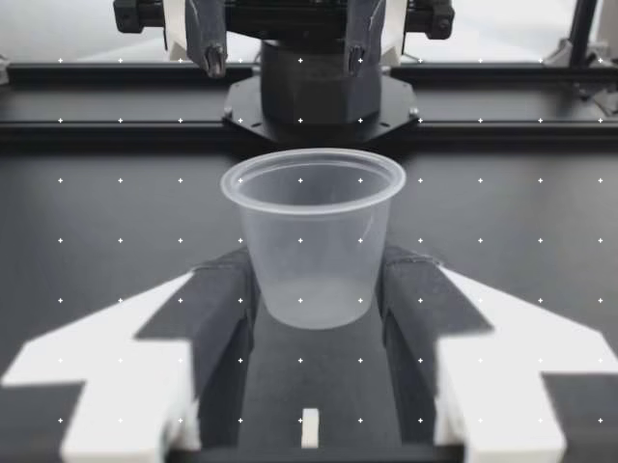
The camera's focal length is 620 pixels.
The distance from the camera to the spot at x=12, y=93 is 73.7 centimeters.
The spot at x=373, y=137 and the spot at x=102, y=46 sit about 48.0 centimeters from each other.
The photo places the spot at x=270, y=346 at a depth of 38.6 centimeters.
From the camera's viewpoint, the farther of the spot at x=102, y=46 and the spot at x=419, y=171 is the spot at x=102, y=46.
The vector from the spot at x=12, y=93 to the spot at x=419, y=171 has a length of 50.5 centimeters.
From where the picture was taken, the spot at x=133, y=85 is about 75.3 centimeters away.
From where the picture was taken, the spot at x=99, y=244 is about 48.1 centimeters away.
